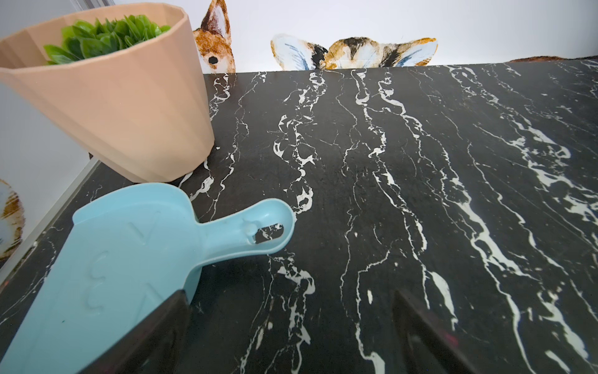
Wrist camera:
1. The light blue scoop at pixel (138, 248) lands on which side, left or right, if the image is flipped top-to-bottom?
left
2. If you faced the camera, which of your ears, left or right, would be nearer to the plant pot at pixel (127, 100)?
right
